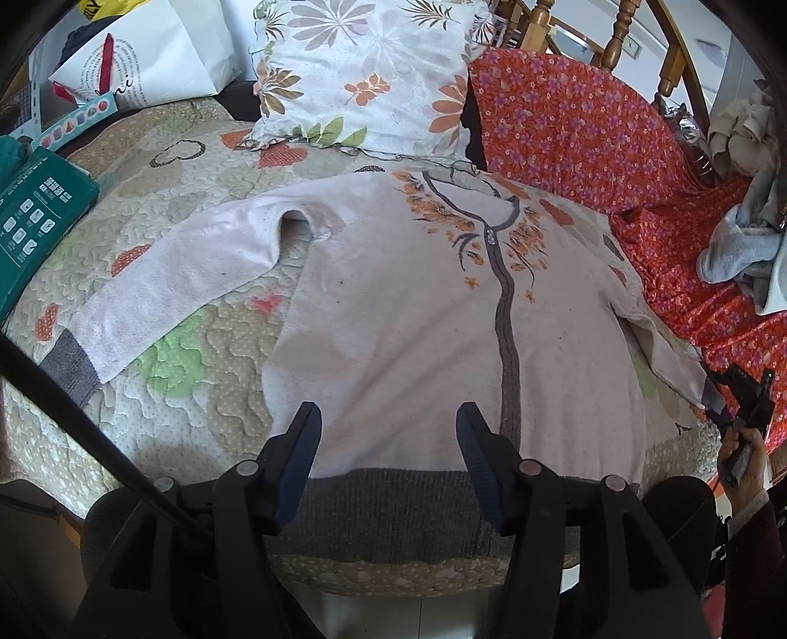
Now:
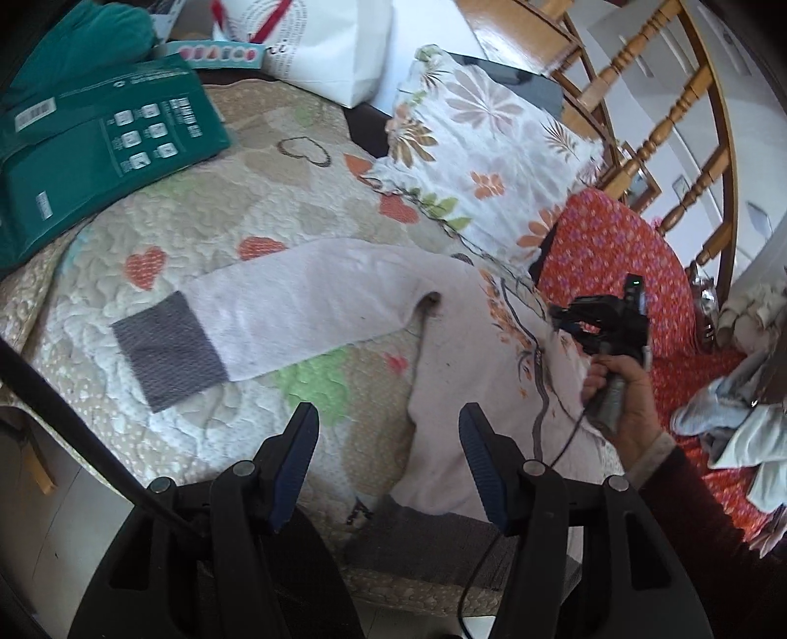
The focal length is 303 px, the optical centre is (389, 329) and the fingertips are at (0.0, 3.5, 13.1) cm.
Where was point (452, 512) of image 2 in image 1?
[364, 467]
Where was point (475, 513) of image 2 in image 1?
[406, 463]
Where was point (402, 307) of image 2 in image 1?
[270, 244]
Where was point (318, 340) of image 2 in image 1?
[171, 315]
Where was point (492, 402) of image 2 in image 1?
[421, 306]
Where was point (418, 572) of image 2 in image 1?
[353, 552]
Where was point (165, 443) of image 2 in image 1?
[80, 456]
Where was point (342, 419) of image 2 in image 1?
[200, 385]
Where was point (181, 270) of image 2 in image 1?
[69, 311]
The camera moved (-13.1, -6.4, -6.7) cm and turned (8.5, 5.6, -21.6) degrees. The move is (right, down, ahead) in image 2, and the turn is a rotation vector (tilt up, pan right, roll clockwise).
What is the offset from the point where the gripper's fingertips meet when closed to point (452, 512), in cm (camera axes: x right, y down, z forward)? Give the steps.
Same point in image 1: (364, 467)
Lens distortion: too large to triangulate
Depth by eye ≈ 24.1 cm
Right of the camera ≈ 6.0 cm
Down from the camera ≈ 17.1 cm
Offset = (right, down, depth) − fingertips = (6.0, 17.1, 24.1) − (0.0, 3.5, 13.1) = (6.0, 13.6, 11.0) cm
If I closed now, would that point be between the fingertips? no
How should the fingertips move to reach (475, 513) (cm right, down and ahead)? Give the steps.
Same point in image 1: (406, 463)
Lens distortion: too large to triangulate
Depth by eye ≈ 25.1 cm
Right of the camera ≈ 8.6 cm
Down from the camera ≈ 18.2 cm
Offset = (right, down, depth) − fingertips = (8.6, 18.2, 25.1) − (0.0, 3.5, 13.1) = (8.6, 14.7, 12.0) cm
If I closed now, would that point be between the fingertips? no
